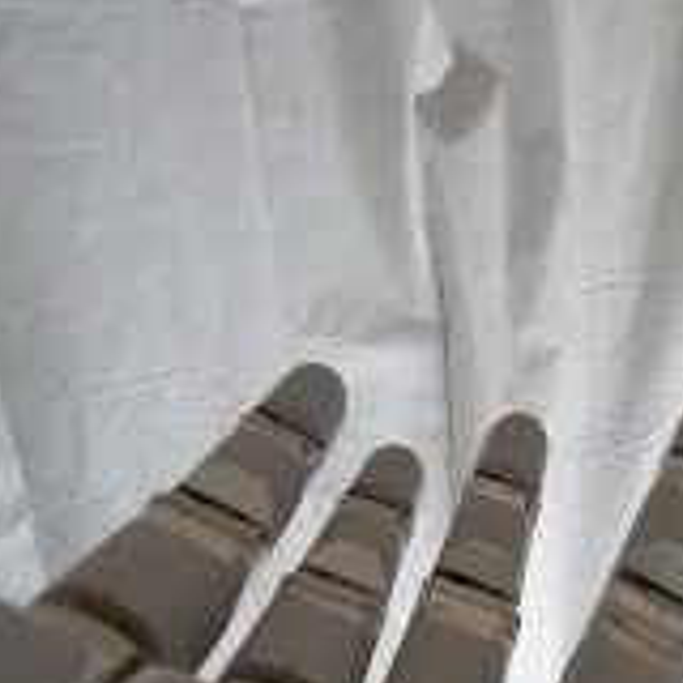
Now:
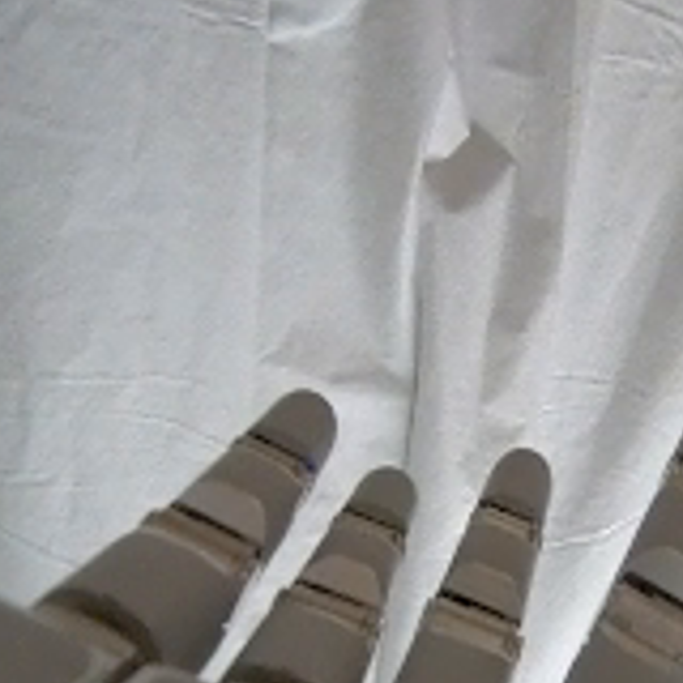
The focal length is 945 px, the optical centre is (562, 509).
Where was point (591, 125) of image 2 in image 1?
[573, 22]
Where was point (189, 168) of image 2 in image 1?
[187, 154]
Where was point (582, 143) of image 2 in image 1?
[567, 42]
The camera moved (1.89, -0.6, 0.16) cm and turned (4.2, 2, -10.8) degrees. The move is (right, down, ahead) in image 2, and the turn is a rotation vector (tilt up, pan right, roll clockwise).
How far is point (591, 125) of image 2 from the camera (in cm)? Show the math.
In image 1: (573, 22)
Lens distortion: small, but non-square pixels can throw off triangulation
Depth ≈ 71.5 cm
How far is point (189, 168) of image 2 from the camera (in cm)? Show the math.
In image 1: (187, 154)
Lens distortion: small, but non-square pixels can throw off triangulation
Depth ≈ 60.8 cm
